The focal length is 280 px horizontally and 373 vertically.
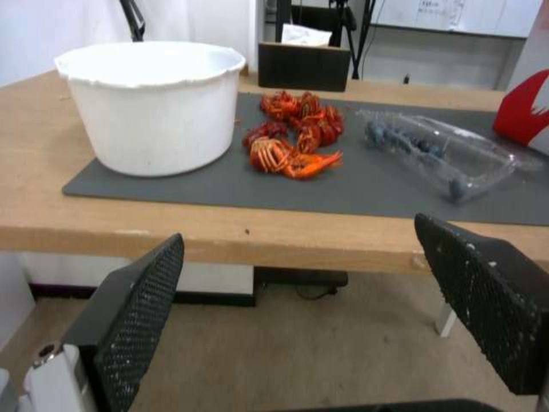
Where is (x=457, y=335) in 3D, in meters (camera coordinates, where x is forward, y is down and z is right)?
(1.181, 0.419, 0.794)

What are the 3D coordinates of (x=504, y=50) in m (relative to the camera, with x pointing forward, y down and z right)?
(2.763, -1.167, 2.326)

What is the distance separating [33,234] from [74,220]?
4.2 centimetres

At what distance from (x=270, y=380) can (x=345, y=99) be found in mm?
773

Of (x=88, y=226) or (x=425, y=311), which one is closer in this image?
(x=88, y=226)

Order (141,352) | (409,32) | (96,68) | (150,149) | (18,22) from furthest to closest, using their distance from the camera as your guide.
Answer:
(409,32)
(18,22)
(96,68)
(150,149)
(141,352)

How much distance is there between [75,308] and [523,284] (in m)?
1.504

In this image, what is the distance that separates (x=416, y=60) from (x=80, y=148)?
313.9 centimetres

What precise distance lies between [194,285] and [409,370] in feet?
2.986

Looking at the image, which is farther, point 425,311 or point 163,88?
point 425,311

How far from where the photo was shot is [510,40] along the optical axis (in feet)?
9.092

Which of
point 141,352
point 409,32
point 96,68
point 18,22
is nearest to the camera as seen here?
point 141,352

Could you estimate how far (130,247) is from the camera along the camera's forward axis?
0.290m

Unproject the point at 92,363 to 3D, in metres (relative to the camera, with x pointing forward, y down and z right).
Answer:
(0.065, 0.028, -0.043)

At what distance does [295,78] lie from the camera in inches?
27.50

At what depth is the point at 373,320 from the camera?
1.217 meters

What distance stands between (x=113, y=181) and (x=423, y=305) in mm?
1358

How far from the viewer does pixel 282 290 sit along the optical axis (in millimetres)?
1302

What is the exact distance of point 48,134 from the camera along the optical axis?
1.410 feet

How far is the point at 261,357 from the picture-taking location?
3.504 ft

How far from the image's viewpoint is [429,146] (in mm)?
431

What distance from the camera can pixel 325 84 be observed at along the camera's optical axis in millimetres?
712

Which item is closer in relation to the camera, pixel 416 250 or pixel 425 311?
pixel 416 250
